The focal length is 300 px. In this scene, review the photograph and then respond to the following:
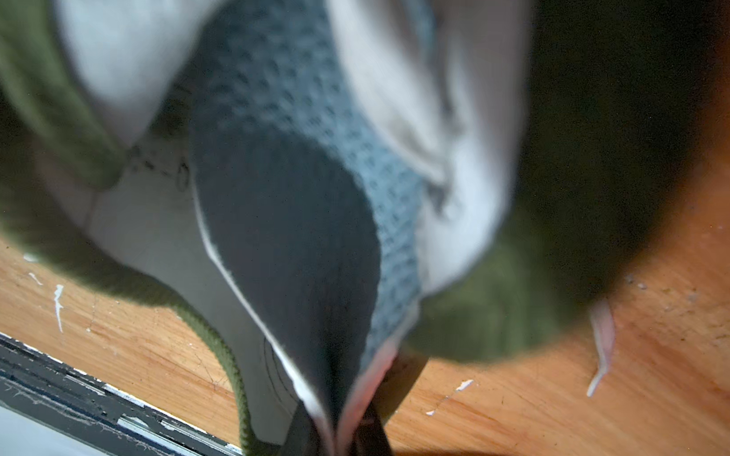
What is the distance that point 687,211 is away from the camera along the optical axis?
12.5 cm

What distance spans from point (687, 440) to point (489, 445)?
102 millimetres

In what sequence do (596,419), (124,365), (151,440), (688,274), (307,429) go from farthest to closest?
(151,440) → (124,365) → (596,419) → (688,274) → (307,429)

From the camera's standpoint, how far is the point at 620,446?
0.20 meters

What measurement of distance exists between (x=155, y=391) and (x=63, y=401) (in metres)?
0.12

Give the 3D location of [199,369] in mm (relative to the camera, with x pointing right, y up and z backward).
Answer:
(-118, -94, -203)

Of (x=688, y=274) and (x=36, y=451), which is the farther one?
(x=36, y=451)

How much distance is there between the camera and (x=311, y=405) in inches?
2.95

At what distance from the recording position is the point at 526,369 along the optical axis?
0.17 metres

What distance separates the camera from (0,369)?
0.779 ft

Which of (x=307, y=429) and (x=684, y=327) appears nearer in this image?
(x=307, y=429)

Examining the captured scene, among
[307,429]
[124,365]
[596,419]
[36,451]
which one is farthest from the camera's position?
[36,451]

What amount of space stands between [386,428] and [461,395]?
61 millimetres

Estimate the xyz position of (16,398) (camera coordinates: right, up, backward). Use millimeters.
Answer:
(-328, -150, -252)

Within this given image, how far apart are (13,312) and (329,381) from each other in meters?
0.27

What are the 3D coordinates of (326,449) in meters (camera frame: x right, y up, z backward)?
(-0.010, -0.051, -0.074)

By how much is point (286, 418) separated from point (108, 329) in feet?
0.55

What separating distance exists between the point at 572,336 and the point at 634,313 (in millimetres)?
27

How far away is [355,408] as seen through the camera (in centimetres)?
7.5

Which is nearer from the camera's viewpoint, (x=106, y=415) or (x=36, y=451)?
(x=106, y=415)

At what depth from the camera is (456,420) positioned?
20.0 cm

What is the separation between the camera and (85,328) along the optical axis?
195mm

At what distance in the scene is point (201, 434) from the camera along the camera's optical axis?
0.831ft
